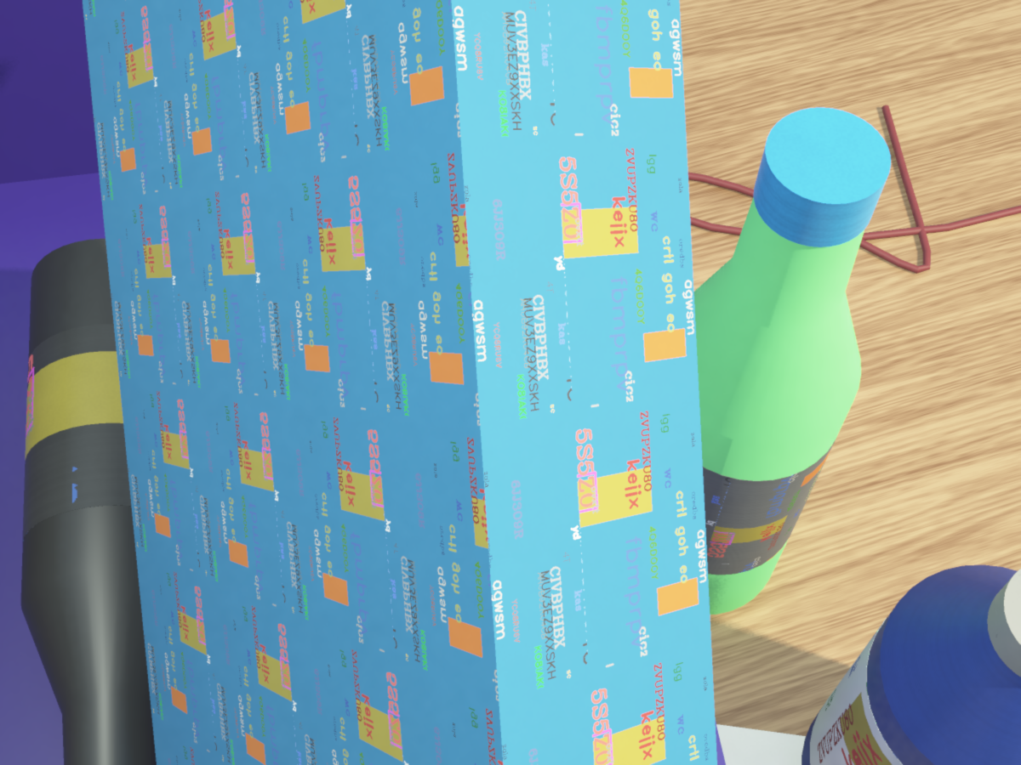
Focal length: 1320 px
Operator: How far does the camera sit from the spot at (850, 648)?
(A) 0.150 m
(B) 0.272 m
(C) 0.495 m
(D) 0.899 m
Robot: (C) 0.495 m
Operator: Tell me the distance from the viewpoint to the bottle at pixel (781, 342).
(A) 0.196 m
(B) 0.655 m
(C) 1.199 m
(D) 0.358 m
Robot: (D) 0.358 m
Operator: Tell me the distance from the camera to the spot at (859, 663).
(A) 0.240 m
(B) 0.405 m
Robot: (B) 0.405 m
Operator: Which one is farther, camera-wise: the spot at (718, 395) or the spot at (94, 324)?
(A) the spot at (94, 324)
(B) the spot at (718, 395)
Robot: (A) the spot at (94, 324)
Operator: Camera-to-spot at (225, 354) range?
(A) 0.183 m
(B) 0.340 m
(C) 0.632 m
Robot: (B) 0.340 m
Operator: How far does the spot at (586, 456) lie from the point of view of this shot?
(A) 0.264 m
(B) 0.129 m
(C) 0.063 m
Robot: (A) 0.264 m
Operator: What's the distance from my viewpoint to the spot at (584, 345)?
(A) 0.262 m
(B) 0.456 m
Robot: (A) 0.262 m
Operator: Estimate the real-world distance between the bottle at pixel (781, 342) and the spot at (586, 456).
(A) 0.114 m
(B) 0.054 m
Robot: (A) 0.114 m
